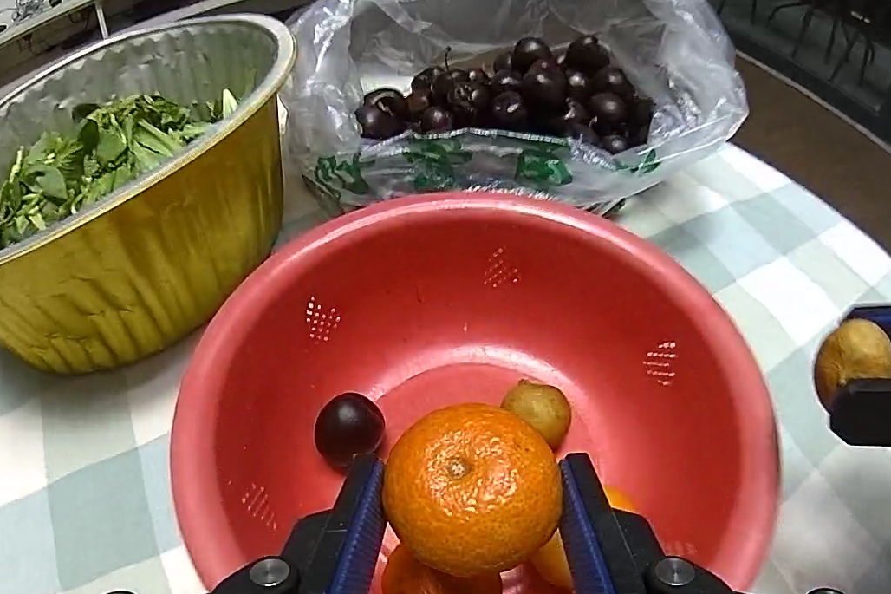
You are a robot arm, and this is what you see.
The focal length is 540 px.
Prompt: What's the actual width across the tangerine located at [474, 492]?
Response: ~3.8 cm

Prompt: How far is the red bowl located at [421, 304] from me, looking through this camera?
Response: ~23.4 cm

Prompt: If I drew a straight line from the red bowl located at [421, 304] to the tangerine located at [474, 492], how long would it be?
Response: ~14.0 cm

